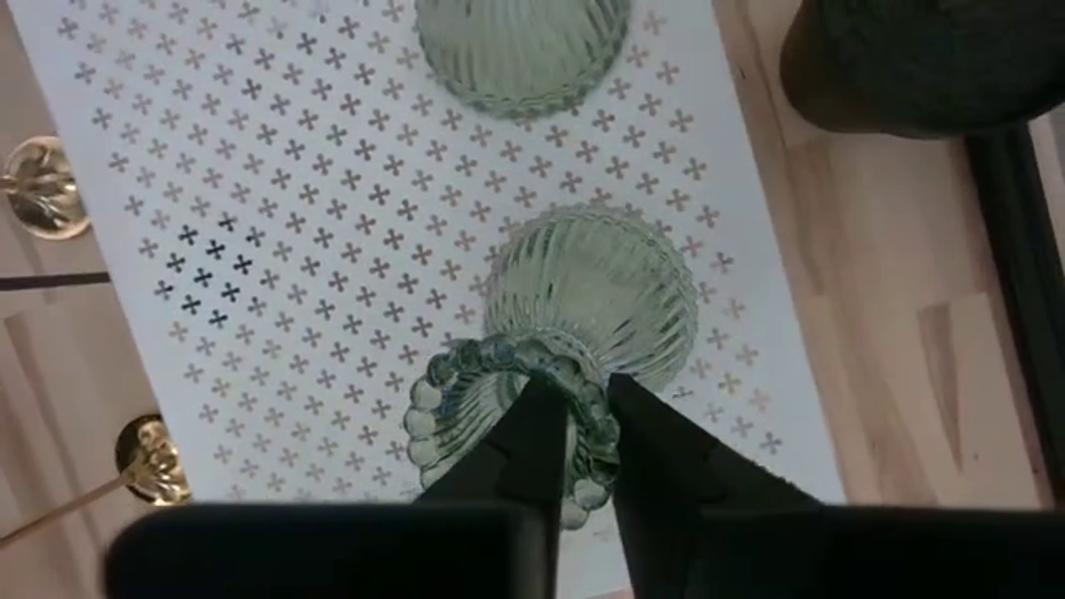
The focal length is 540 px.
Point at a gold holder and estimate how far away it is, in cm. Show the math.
Location: (39, 185)
Endpoints: (23, 143), (56, 239)
Span in the image = √((56 − 23)² + (239 − 143)²) = 102 px
Physical span ≈ 6.6 cm
Distance = focal length × physical span / span in the image = 540 × 6.6 / 102 = 34.9 cm
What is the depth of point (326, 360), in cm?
19.1
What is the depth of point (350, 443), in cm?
19.3
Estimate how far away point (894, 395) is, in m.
0.326
